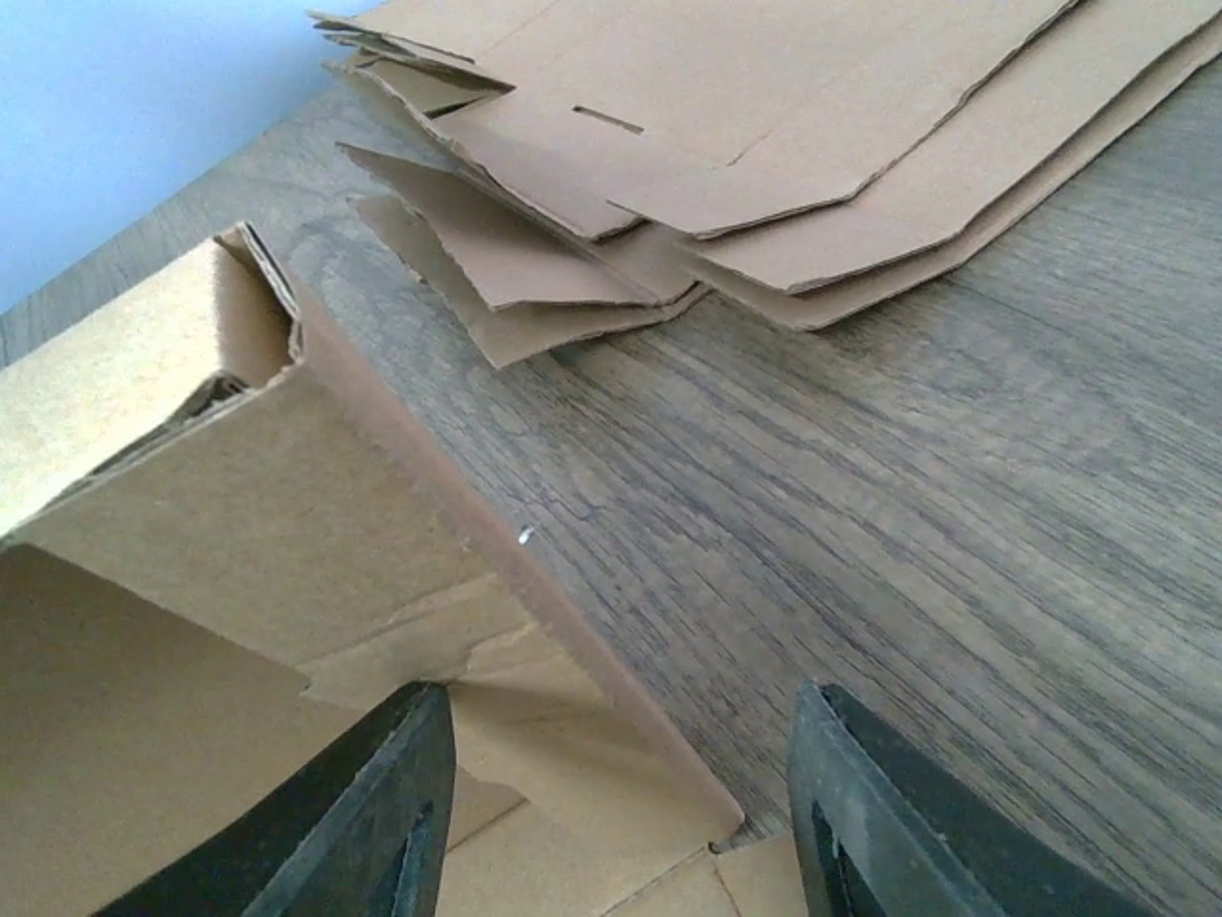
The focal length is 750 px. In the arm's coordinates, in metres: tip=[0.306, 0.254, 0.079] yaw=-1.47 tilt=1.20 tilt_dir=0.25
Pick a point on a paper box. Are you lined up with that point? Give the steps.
Paper box: at (239, 533)
Going straight down, the gripper lands at: (740, 859)
Offset right in the picture ~ -0.021 m
Offset up in the picture ~ 0.003 m
Picture right, in the arm's axes = (cos(yaw), sin(yaw)) = (cos(-1.47), sin(-1.47)) = (0.101, -0.995)
Picture up, in the arm's axes = (-sin(yaw), cos(yaw)) = (0.995, 0.101)
Move = offset right * picture right + offset up * picture up = -0.021 * (0.101, -0.995) + 0.003 * (0.995, 0.101) = (0.001, 0.021) m
New position = tip + move = (0.306, 0.254) + (0.001, 0.021) = (0.307, 0.275) m
Distance to move = sqrt(0.001**2 + 0.021**2) = 0.021 m
Lined up (within 0.02 m)? 0.021 >= 0.02, so no
